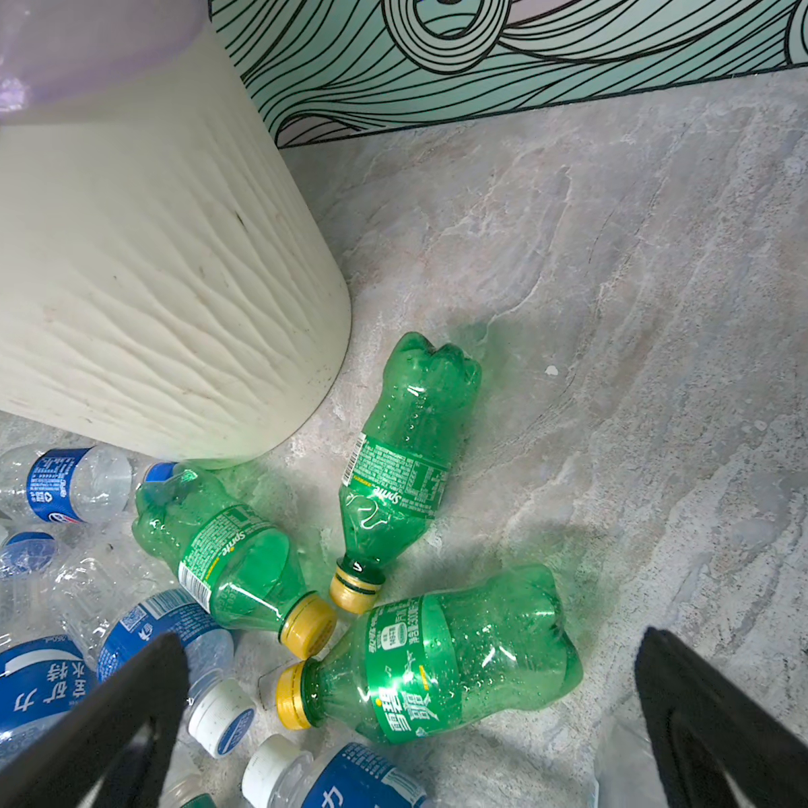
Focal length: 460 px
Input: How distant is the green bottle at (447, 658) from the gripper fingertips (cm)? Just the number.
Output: 13.9
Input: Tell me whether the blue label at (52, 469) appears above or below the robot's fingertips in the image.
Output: above
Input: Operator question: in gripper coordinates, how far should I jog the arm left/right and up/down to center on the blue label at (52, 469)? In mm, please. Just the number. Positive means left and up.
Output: (+270, -115)
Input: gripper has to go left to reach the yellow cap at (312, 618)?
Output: yep
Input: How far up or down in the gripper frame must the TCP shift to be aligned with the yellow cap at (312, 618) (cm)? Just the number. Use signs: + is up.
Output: -13.3
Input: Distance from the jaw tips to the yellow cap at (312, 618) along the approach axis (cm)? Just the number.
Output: 11.7
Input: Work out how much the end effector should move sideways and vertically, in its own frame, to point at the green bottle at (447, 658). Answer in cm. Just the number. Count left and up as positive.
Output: (-2.0, -11.3)
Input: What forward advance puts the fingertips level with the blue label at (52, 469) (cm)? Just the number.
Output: 22.9
